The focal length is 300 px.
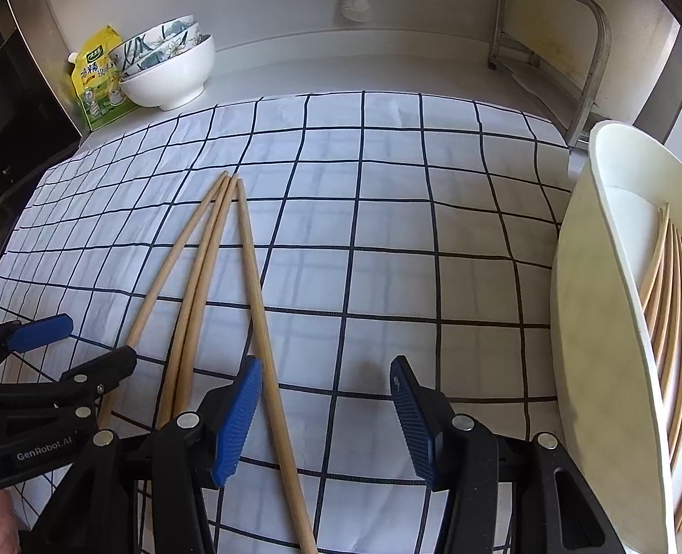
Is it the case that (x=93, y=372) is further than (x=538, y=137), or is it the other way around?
(x=538, y=137)

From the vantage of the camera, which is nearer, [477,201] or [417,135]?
[477,201]

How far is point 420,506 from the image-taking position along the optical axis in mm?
97

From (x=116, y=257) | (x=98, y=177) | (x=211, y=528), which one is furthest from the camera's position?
(x=98, y=177)

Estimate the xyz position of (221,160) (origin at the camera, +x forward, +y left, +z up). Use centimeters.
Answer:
(21.7, 9.6, 9.7)

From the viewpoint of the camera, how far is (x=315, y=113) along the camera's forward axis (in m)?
0.219

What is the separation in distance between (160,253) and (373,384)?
0.522 feet

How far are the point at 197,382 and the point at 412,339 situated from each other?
0.109 meters

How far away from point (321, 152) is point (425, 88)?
167mm

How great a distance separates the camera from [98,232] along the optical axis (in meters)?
0.196

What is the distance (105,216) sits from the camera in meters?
0.205

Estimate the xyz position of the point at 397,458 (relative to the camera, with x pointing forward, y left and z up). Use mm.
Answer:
(110, -25, -77)

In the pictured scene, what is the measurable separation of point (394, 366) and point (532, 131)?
0.218 meters

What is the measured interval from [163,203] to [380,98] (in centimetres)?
19.1

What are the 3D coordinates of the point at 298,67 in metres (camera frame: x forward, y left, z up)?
(0.321, 0.052, 0.280)

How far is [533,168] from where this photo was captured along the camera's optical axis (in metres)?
0.188

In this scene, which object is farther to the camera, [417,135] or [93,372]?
[417,135]

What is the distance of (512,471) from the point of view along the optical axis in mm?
60

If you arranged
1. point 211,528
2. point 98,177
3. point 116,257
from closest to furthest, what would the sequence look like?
point 211,528 → point 116,257 → point 98,177

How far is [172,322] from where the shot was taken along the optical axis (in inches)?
5.90

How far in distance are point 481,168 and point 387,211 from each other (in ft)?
0.288

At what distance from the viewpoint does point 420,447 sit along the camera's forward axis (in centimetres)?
7.5

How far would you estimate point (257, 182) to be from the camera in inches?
7.84
